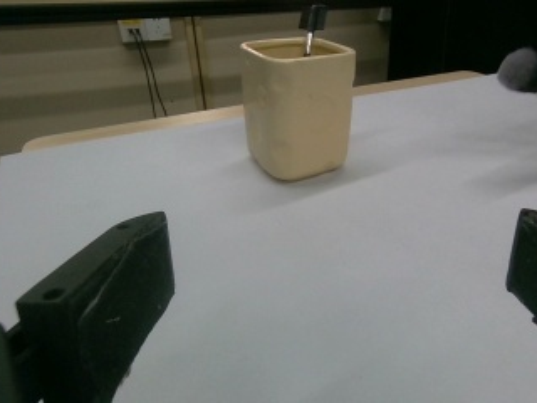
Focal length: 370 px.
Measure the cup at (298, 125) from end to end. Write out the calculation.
Physical size ≈ 13.5 cm
Edge pixels: (298, 39), (298, 178)
Size in pixels = 178 - 39 = 139 px
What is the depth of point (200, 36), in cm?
138.8
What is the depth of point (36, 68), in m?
1.168
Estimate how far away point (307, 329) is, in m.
0.203
